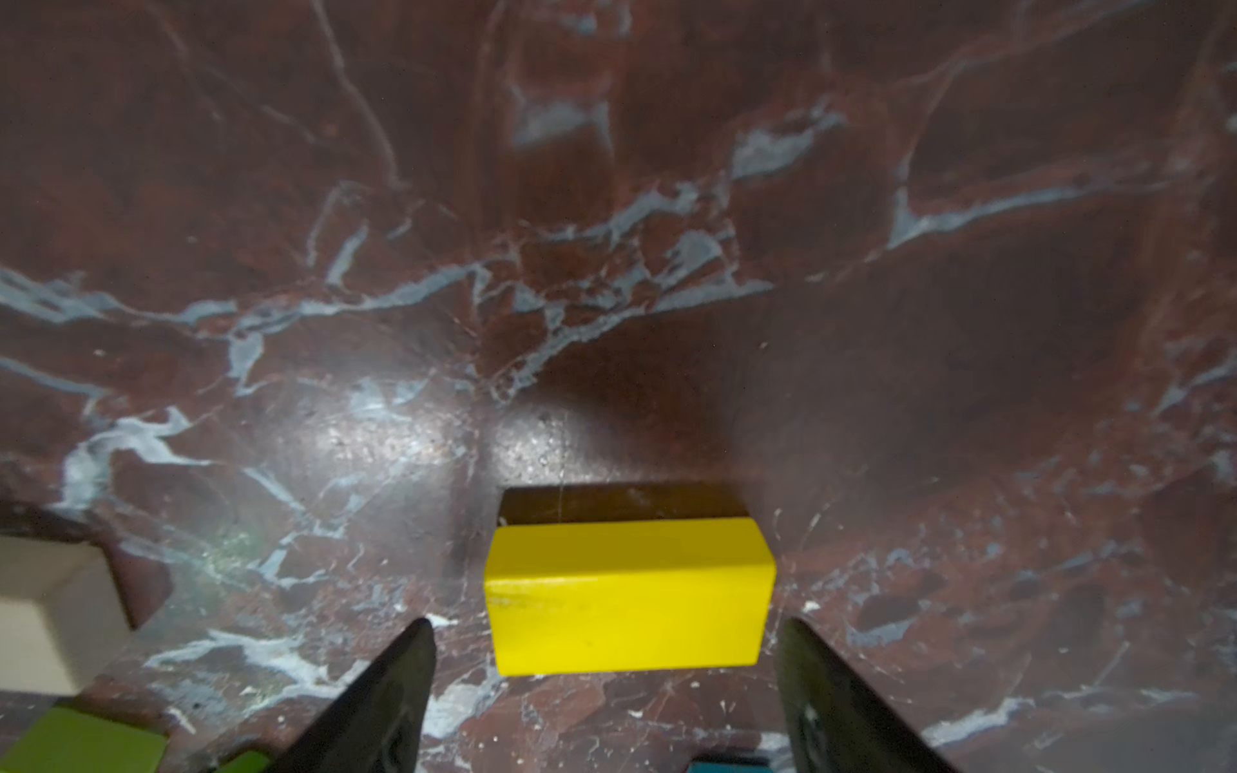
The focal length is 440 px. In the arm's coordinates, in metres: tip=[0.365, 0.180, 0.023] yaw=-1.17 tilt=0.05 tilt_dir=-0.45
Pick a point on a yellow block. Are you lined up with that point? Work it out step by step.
Yellow block: pixel (629, 596)
Where the gripper would land: (607, 633)
Gap right in the image ≈ 0.005 m
Gap up in the image ≈ 0.010 m
Image right, in the arm's axes = (cos(yaw), sin(yaw)) = (cos(-1.17), sin(-1.17)) = (0.390, -0.921)
Image up, in the arm's axes = (-sin(yaw), cos(yaw)) = (0.921, 0.390)
Move = gap right · image right + gap up · image up = 0.005 · (0.390, -0.921) + 0.010 · (0.921, 0.390) = (0.011, -0.001) m
Goal = tip + move = (0.365, 0.180) + (0.011, -0.001) = (0.376, 0.179) m
Distance to move = √(0.011² + (-0.001)²) = 0.011 m
Lined up (within 0.02 m)? 0.011 < 0.02, so yes
